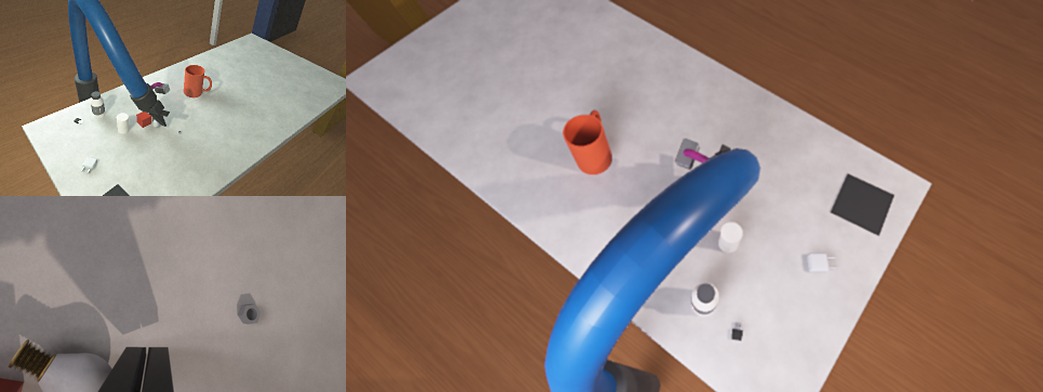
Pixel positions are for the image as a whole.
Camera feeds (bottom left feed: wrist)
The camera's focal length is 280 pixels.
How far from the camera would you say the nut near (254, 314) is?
Its depth is about 14.7 centimeters.
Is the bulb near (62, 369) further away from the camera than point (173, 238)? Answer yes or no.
no
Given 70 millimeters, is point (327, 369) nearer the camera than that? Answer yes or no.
no
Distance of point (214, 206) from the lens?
It's roughly 14.4 centimeters from the lens.
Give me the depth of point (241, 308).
I'd say 14.5 centimeters.
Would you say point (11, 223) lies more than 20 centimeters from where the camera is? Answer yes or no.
no
